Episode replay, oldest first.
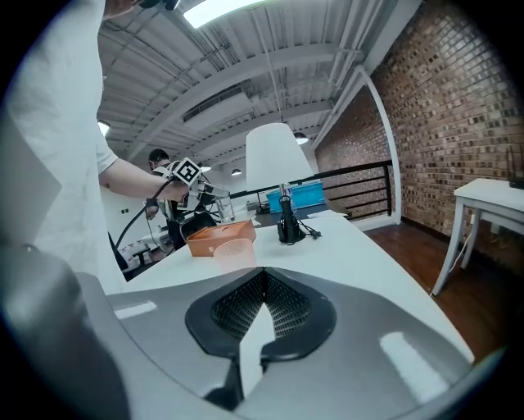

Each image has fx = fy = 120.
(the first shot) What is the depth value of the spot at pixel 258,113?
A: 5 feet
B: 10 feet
B
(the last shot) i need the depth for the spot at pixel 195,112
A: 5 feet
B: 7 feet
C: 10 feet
B
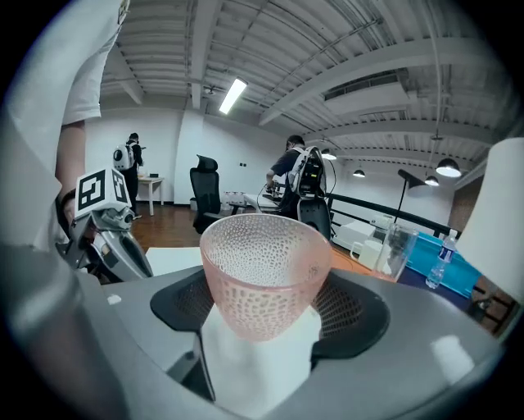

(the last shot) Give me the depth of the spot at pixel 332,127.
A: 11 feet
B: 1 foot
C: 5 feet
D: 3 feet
A
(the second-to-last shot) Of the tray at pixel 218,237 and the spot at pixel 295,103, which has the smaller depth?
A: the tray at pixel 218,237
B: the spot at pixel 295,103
A
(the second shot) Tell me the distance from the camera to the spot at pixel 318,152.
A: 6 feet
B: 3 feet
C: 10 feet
B
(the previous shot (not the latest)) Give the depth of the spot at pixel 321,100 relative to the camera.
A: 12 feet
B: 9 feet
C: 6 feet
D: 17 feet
B
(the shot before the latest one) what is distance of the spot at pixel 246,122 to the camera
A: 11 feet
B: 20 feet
A
